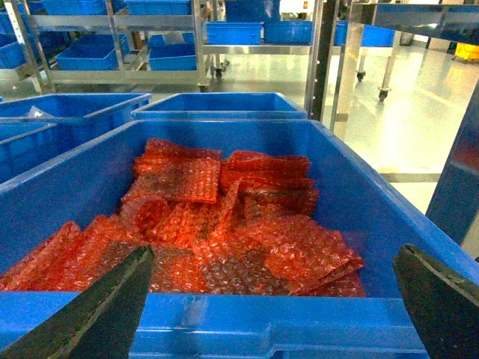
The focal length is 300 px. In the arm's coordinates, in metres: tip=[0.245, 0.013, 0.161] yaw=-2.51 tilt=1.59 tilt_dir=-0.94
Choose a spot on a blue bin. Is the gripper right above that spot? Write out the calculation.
Blue bin: pixel (246, 321)
Where the gripper would land: (266, 336)
Error right in the image ≈ -0.008 m
Error up in the image ≈ 0.006 m
Image right, in the arm's axes = (cos(yaw), sin(yaw)) = (cos(-2.51), sin(-2.51)) = (-0.807, -0.590)
Image up, in the arm's axes = (-sin(yaw), cos(yaw)) = (0.590, -0.807)
Move = error right · image right + error up · image up = -0.008 · (-0.807, -0.590) + 0.006 · (0.590, -0.807) = (0.010, 0.000) m
New position = tip + move = (0.245, 0.013) + (0.010, 0.000) = (0.255, 0.013) m
Distance to move = √(0.010² + 0.000²) = 0.010 m
Lined up (within 0.02 m)? 0.010 < 0.02, so yes
